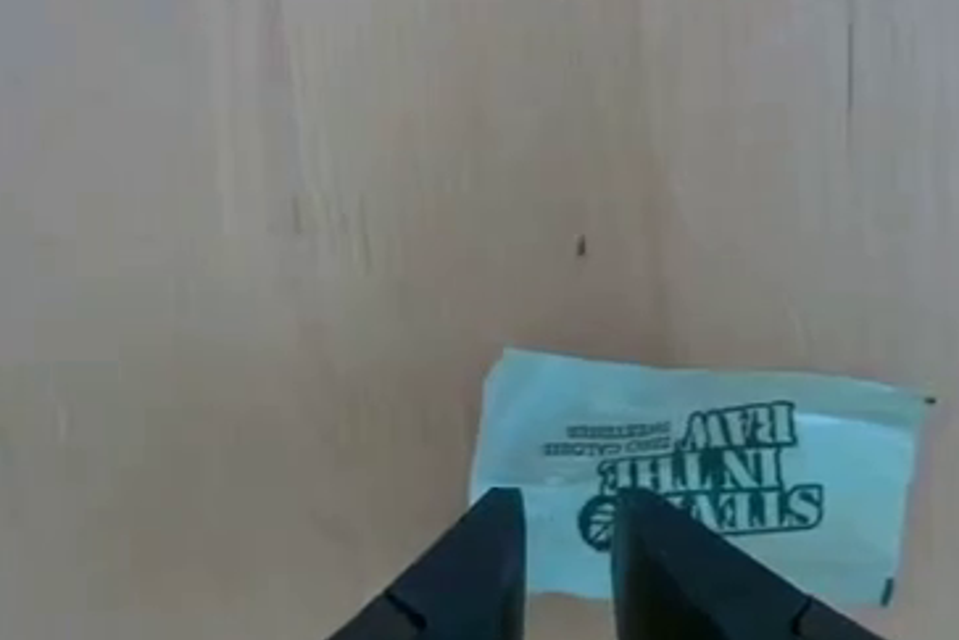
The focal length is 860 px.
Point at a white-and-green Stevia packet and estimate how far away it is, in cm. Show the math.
Position in the image: (775, 449)
Edges: (474, 467), (904, 501)
Size in pixels = √((904 − 474)² + (501 − 467)²) = 431 px
Actual size ≈ 5.9 cm
Distance = focal length × actual size ÷ size in pixels = 860 × 5.9 ÷ 431 = 11.8 cm
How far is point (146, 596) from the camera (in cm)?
12.2
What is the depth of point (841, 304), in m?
0.117
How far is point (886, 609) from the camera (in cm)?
12.2
